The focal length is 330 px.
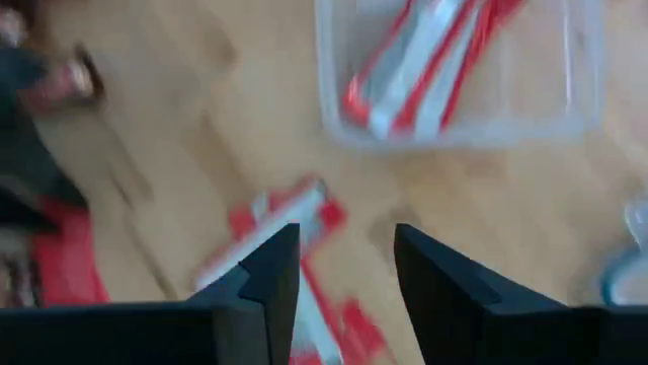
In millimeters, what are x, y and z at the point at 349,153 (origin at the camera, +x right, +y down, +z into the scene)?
(21, -25, 271)

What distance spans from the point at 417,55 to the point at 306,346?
0.246 meters

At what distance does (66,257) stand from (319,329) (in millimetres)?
227

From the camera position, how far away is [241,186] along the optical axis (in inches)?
10.88

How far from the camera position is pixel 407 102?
0.795 feet

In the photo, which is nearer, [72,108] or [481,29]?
[481,29]

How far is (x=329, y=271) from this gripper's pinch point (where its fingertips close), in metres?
0.170

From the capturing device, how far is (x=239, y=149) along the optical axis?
0.277 meters

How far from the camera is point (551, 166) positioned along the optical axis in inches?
10.22

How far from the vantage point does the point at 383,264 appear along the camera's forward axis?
10.54 inches

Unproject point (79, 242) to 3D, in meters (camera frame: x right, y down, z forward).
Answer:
(-0.212, 0.051, 0.281)

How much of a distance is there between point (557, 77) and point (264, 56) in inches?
9.40

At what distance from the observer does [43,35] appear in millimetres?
289

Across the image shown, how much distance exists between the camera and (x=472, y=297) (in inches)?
2.40

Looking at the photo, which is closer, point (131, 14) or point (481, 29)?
point (481, 29)

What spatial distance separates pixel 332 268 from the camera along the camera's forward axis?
27.0 cm

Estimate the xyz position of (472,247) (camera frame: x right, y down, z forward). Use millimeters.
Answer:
(120, 52, 263)

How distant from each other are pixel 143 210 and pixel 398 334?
0.785 ft

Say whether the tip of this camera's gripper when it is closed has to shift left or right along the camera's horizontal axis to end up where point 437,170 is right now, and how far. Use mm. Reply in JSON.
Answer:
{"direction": "right", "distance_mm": 82}

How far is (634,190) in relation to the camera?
25.5 cm

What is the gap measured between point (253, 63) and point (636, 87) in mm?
307

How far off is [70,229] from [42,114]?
0.350ft

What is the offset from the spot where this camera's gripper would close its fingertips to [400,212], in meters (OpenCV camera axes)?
(0.052, 0.005, 0.158)

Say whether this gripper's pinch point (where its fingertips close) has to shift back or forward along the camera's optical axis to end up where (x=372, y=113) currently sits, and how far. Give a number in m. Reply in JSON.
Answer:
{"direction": "forward", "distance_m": 0.134}
